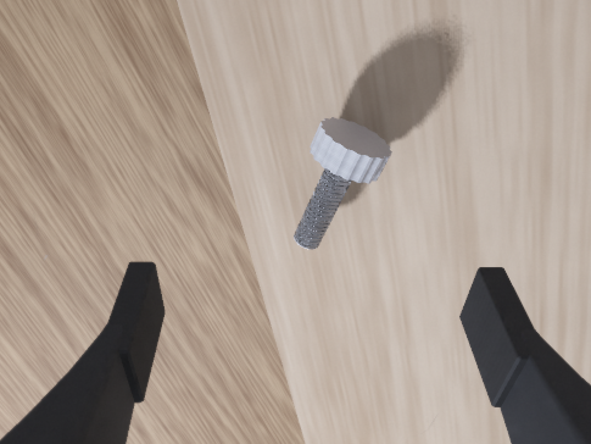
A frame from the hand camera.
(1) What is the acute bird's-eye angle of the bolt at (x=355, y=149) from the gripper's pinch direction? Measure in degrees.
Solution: 71°
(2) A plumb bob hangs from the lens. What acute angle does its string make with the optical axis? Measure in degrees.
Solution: 33°
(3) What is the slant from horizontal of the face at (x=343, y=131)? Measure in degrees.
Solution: 90°
